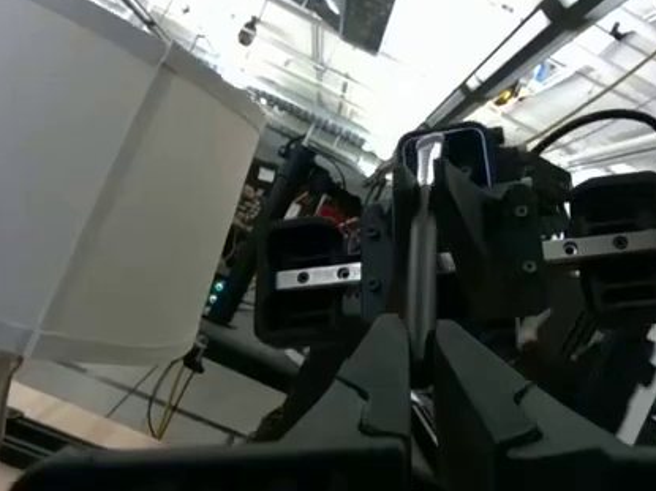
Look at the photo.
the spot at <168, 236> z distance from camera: 361 mm.
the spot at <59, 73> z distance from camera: 315 mm.
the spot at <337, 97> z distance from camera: 4810 mm.
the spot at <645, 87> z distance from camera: 3131 mm.
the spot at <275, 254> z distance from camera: 251 mm.
